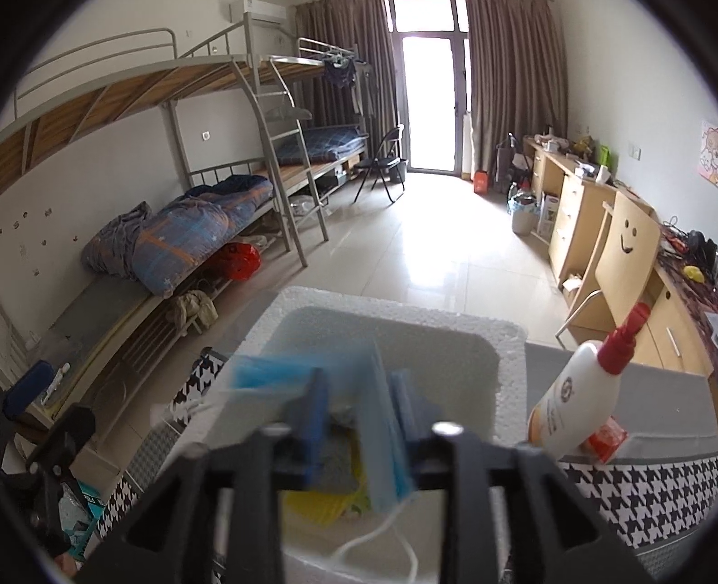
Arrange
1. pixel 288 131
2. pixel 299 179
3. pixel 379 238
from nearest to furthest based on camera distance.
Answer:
pixel 288 131 → pixel 299 179 → pixel 379 238

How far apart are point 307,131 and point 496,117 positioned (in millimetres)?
2325

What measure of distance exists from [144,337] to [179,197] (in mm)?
1193

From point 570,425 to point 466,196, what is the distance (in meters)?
2.931

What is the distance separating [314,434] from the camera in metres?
0.075

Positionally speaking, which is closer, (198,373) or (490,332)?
(490,332)

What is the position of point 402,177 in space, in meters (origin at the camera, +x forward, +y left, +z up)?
(2.919, -0.479, 1.282)

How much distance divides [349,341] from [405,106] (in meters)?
3.572

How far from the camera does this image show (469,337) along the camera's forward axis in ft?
0.513

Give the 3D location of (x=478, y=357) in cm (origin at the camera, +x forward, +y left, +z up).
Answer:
(15.6, -7.3, -4.0)

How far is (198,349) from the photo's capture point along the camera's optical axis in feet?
4.344

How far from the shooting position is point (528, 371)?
0.971ft

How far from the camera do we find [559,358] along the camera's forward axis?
30.1 centimetres

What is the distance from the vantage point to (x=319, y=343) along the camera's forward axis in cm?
19.5

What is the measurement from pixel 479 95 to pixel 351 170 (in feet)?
5.922

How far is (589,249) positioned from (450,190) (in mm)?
1873

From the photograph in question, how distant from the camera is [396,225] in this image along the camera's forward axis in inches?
88.24

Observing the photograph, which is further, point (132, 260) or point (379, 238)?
point (379, 238)

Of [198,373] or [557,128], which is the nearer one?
[198,373]

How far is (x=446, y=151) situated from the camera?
3112 millimetres

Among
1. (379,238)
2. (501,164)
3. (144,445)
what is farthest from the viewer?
(501,164)

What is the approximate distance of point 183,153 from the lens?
180.3 centimetres

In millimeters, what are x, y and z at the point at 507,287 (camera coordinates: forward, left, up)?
(1553, -915, 40)
